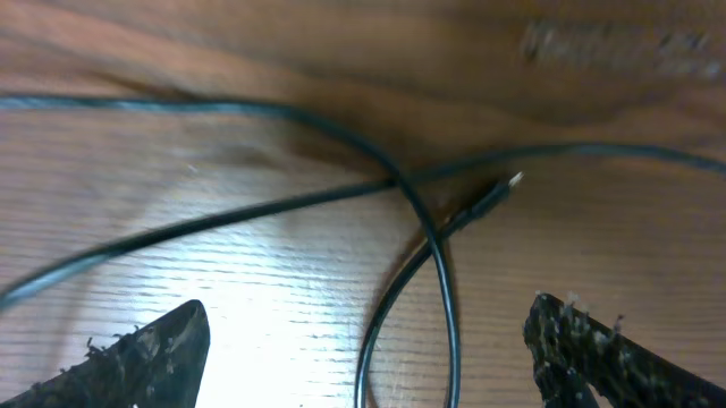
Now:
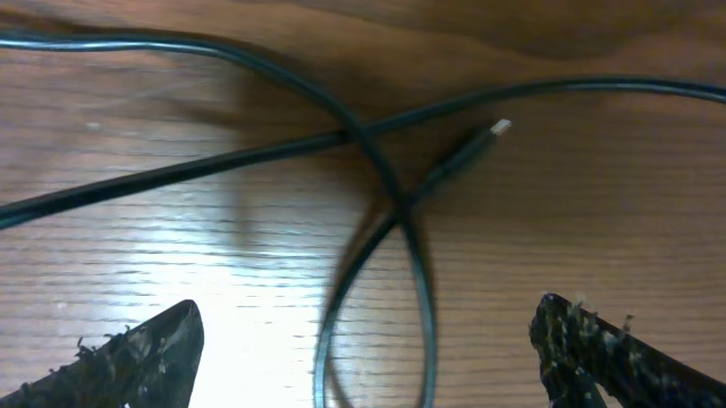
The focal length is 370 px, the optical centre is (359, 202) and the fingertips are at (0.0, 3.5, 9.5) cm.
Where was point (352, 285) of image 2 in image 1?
[388, 307]
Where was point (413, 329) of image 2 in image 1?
[440, 348]
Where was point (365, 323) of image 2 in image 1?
[399, 341]
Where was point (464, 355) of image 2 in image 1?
[484, 374]
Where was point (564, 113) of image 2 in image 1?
[568, 169]
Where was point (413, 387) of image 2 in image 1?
[438, 401]
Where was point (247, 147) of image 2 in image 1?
[310, 190]
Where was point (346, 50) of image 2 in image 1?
[393, 115]
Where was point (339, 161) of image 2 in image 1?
[384, 202]
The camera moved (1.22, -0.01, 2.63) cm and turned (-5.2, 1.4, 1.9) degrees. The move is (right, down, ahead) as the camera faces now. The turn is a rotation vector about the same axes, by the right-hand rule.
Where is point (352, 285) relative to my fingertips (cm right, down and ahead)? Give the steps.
Match in image 1: (388, 307)
Lens distortion: small
Without the rotation = (388, 307) rotated by (5.2, -1.4, -1.9) degrees = (381, 271)
Disparity in x = 381 − 352 = 29 px
Pixels from centre = 381 − 359 = 22 px
Depth = (focal length × move right − pixels from centre × move ahead) / disparity = (370 × 1.22 − 22 × 2.63) / 29 = (451.4 − 57.86) / 29 = 393.54 / 29 = 13.6 cm
Right of the camera = (x − centre x) × depth / focal length = (352 − 359) × 13.6 / 370 = -0.3 cm
Down from the camera = (y − centre y) × depth / focal length = (285 − 202) × 13.6 / 370 = 3.1 cm
Offset = (right, down, depth) − fingertips = (-0.3, 3.1, 13.6) − (0.0, 3.5, 9.5) = (-0.3, -0.4, 4.1) cm
Would closing now pinch that exact spot? no
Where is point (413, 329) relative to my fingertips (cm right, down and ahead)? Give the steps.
Match in image 1: (440, 348)
Lens distortion: small
Without the rotation = (440, 348) rotated by (5.2, -1.4, -1.9) degrees = (432, 307)
Disparity in y = 307 − 329 = -22 px
Pixels from centre = 307 − 202 = 105 px
Depth = (focal length × move down − pixels from centre × move ahead) / disparity = (370 × (-0.01) − 105 × 2.63) / (-22) = (-3.7 − 276.15) / (-22) = -279.85 / (-22) = 12.7 cm
Right of the camera = (x − centre x) × depth / focal length = (413 − 359) × 12.7 / 370 = 1.9 cm
Down from the camera = (y − centre y) × depth / focal length = (329 − 202) × 12.7 / 370 = 4.4 cm
Offset = (right, down, depth) − fingertips = (1.9, 4.4, 12.7) − (0.0, 3.5, 9.5) = (1.9, 0.9, 3.2) cm
Would closing now pinch that exact spot? no
